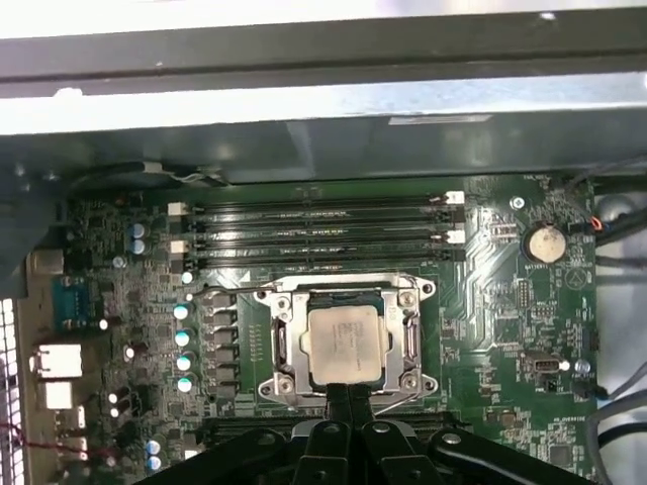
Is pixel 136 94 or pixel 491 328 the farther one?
pixel 491 328

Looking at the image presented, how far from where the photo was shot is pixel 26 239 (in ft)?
0.573

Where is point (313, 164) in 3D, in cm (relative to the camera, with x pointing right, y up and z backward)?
(-0.3, 3.8, -18.6)

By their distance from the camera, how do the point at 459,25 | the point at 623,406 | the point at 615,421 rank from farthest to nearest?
the point at 615,421
the point at 623,406
the point at 459,25

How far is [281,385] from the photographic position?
22.5 cm

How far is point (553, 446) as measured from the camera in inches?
9.01

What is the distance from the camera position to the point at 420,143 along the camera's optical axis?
156 millimetres

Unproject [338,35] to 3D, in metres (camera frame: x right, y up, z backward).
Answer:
(0.003, 0.040, -0.076)

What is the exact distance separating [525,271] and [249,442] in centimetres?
18.5

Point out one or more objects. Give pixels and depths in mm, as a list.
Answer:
- cpu cover (286, 344): 224 mm
- seated cpu (344, 344): 221 mm

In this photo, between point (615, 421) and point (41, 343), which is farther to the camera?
point (615, 421)

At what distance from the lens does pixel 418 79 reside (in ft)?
0.255

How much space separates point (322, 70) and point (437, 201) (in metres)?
0.157

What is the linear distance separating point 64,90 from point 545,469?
0.438 feet

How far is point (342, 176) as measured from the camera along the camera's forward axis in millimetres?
217

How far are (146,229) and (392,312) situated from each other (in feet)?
0.479

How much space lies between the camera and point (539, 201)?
8.85 inches

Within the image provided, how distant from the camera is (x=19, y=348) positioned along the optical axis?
0.197m
